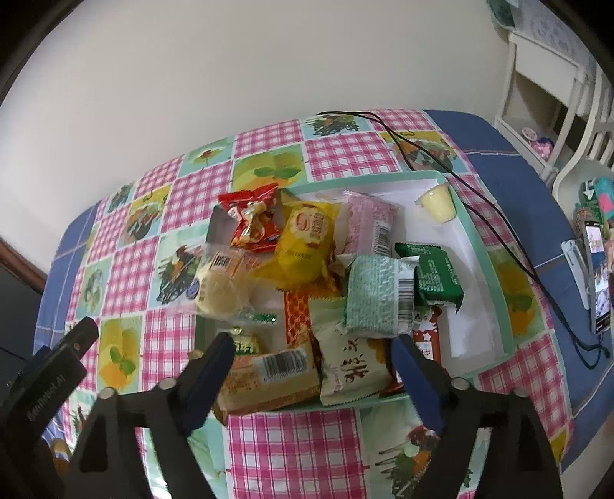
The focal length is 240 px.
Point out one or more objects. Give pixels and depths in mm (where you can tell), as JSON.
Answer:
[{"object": "black cable", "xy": [480, 196]}, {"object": "jelly cup", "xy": [438, 202], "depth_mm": 226}, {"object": "shallow mint-rimmed white tray", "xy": [492, 278], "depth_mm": 180}, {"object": "stand", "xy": [577, 274]}]

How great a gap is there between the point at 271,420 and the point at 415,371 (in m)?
0.158

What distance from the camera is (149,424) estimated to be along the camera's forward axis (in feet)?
0.160

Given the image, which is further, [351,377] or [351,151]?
[351,151]

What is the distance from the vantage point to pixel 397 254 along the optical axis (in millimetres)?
219

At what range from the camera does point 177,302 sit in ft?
0.826

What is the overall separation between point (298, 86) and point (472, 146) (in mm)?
333

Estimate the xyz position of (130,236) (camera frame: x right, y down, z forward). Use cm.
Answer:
(-31.7, -5.9, 32.3)

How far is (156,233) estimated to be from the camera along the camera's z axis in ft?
1.025

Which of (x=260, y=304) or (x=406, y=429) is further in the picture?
(x=260, y=304)

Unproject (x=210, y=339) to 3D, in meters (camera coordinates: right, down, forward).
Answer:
(-0.101, 0.069, 0.214)

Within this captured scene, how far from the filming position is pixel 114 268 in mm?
301

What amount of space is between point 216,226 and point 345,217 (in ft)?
0.507

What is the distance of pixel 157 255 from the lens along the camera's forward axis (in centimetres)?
29.3

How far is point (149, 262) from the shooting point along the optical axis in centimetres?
29.1

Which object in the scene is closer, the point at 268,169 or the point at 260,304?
the point at 260,304

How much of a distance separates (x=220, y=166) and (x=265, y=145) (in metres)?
0.084

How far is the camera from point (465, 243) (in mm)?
220
